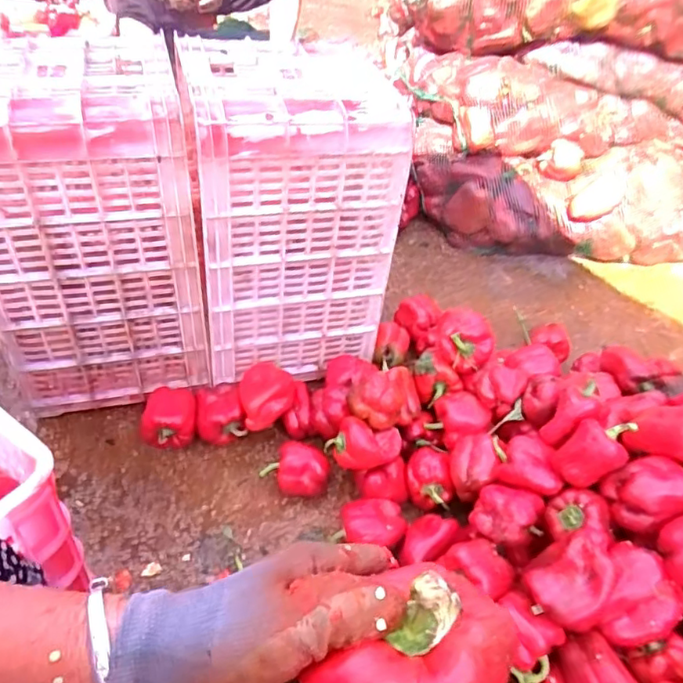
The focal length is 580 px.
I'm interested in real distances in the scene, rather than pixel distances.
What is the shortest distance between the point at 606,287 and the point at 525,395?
2.338 ft

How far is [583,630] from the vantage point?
662mm

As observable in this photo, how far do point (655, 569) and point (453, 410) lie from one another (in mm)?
333

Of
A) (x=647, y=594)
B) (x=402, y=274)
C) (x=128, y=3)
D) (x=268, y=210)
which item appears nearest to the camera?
(x=647, y=594)

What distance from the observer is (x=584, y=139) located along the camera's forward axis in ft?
4.647

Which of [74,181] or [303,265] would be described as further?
[303,265]

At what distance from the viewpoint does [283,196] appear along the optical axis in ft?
2.585

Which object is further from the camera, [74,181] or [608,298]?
[608,298]

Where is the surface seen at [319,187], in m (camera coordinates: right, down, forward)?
(-0.030, -0.212, 0.794)

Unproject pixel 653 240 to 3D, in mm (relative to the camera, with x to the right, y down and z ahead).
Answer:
(759, -247, 1401)

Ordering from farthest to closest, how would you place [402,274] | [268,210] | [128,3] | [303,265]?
[128,3], [402,274], [303,265], [268,210]

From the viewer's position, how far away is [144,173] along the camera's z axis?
720 mm

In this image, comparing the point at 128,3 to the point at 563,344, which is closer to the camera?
the point at 563,344

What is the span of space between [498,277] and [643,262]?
0.398m

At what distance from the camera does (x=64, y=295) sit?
2.670ft

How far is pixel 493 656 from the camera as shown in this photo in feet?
0.777

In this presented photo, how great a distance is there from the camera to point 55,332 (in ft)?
2.787

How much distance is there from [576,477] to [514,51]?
3.611 feet

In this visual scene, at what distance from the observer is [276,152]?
29.02 inches

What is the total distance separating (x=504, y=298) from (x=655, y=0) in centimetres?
72.7

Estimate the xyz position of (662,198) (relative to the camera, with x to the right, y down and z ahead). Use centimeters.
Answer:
(77.6, -34.6, 139.4)

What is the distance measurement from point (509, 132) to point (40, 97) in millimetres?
1018

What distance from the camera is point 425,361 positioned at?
37.41 inches
